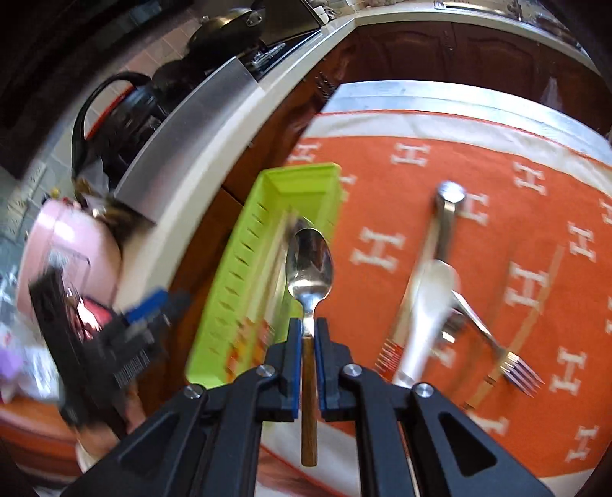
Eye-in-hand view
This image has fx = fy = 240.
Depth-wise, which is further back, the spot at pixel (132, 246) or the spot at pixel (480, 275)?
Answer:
The spot at pixel (132, 246).
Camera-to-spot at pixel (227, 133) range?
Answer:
32.2 cm.
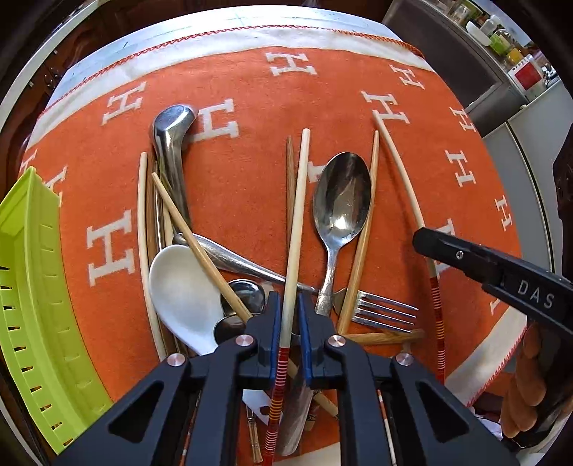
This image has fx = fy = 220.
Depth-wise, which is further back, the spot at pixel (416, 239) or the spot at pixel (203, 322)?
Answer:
The spot at pixel (416, 239).
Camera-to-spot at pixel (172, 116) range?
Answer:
12.1 cm.
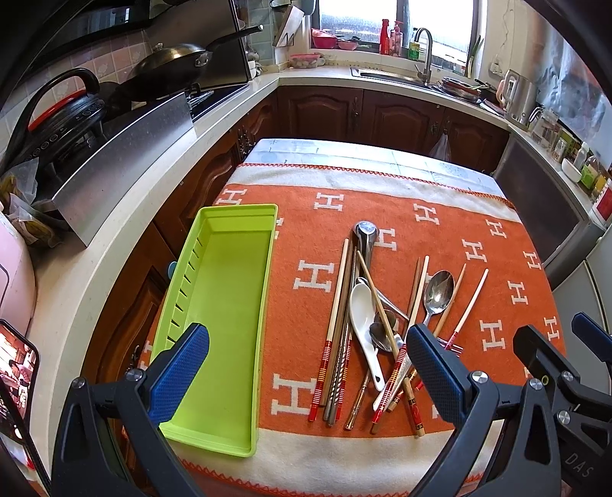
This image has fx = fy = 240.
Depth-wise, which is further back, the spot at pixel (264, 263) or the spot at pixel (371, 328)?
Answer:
The spot at pixel (264, 263).
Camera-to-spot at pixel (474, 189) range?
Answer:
43.7 cm.
